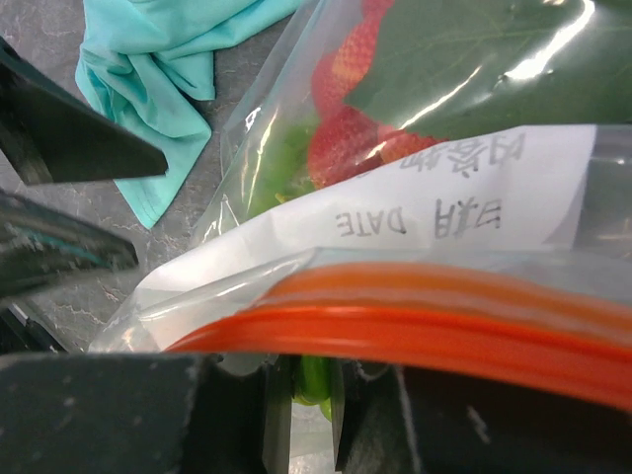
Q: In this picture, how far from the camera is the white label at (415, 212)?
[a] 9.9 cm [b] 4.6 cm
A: [a] 9.9 cm
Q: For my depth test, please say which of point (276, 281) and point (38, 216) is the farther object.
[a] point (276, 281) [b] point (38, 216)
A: [b] point (38, 216)
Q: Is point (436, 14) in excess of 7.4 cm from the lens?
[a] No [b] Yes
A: [b] Yes
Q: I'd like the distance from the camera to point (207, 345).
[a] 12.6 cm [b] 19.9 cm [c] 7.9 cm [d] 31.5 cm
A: [c] 7.9 cm
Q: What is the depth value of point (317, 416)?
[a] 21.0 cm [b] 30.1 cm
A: [a] 21.0 cm
